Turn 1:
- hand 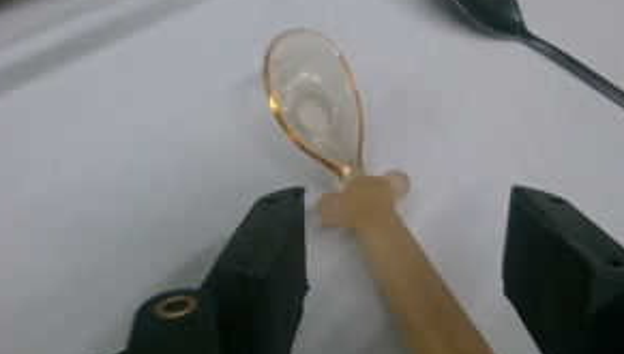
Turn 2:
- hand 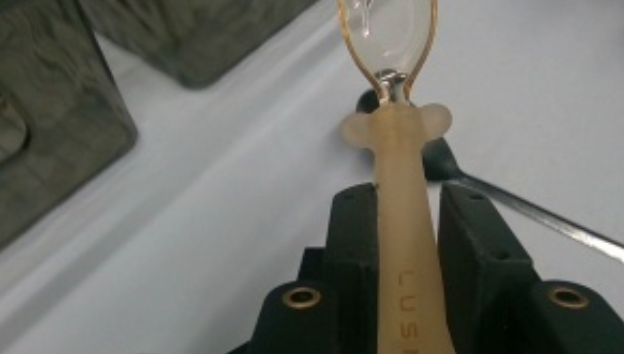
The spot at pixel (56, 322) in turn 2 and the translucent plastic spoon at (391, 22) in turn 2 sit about 5.7 inches from each other.
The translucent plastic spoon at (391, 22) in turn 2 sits 5.4 inches from the camera.
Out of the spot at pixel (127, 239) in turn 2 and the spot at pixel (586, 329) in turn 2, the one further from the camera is the spot at pixel (127, 239) in turn 2.
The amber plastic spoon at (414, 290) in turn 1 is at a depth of 4.5 inches.
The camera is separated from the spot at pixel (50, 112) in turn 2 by 6.4 inches.
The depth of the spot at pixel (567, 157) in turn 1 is 5.8 inches.
